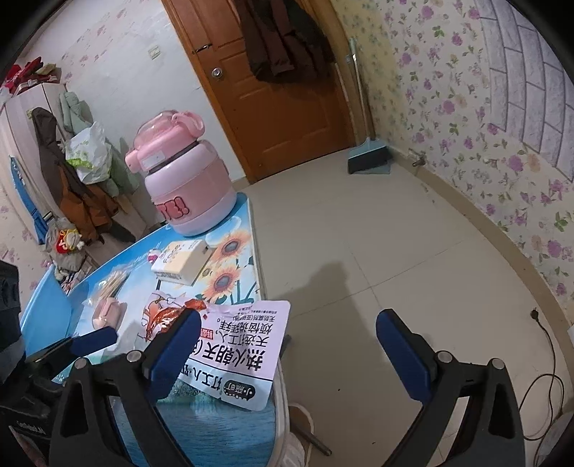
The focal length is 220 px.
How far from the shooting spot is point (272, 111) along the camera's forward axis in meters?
1.28

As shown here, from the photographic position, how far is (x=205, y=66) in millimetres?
977

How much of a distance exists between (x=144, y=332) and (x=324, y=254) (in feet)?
2.58

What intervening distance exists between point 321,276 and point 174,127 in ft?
2.37

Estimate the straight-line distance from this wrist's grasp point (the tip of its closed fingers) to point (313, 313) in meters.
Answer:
0.63

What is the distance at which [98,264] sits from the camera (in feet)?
3.15

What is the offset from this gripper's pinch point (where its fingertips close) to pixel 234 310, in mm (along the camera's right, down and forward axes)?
(-39, 9, 20)

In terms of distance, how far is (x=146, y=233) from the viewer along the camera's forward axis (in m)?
1.56

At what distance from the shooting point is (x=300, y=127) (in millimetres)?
1391

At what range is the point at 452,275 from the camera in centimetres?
61.1

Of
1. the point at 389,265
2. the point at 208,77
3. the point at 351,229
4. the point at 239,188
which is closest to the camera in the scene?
the point at 389,265

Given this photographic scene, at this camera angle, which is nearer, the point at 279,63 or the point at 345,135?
the point at 279,63

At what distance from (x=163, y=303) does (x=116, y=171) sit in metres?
1.41

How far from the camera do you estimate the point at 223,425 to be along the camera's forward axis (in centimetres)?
9.4

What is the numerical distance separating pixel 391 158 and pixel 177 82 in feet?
4.89

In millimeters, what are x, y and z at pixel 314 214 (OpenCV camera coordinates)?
(139, -161, 1101)

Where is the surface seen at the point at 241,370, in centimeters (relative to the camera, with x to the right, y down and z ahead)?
(-2.7, 7.3, 11.3)

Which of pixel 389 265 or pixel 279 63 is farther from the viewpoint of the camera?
pixel 279 63

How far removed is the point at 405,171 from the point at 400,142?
0.583ft

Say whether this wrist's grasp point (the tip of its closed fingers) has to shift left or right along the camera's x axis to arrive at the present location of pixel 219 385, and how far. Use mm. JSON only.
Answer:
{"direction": "left", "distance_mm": 43}

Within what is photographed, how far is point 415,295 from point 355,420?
0.44 metres

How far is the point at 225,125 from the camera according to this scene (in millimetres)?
1283

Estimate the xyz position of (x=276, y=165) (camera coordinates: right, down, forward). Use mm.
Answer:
(-84, -597, 1551)

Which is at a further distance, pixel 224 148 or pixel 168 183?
pixel 224 148

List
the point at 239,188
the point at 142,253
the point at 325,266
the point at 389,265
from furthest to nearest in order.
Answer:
the point at 239,188 → the point at 325,266 → the point at 389,265 → the point at 142,253

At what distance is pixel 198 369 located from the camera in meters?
0.12

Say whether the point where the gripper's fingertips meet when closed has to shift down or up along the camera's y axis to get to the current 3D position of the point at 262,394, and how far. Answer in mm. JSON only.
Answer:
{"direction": "down", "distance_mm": 43}
